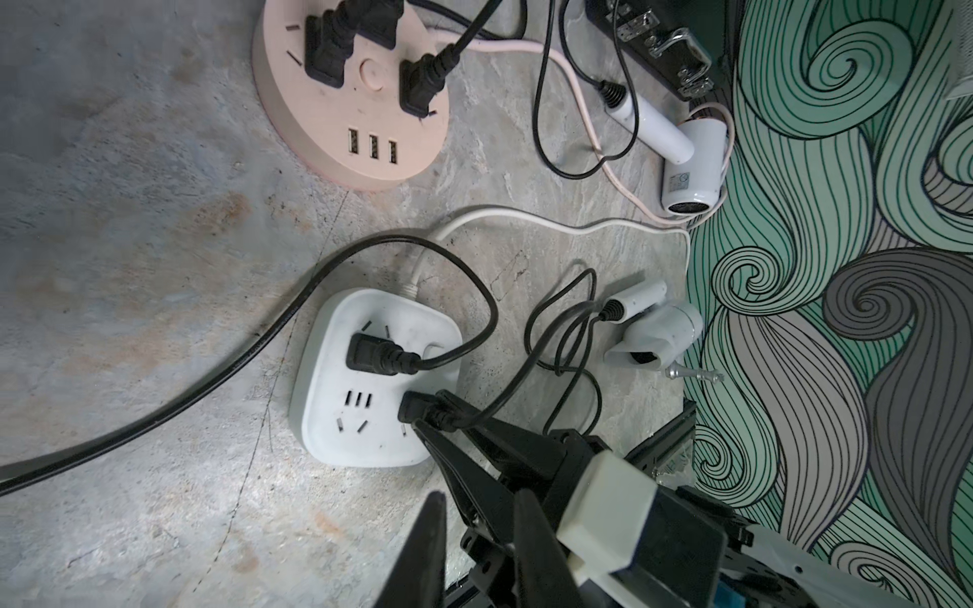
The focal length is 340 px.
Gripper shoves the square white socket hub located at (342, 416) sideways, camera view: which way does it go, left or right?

left

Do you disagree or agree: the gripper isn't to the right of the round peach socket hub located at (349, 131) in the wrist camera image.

disagree

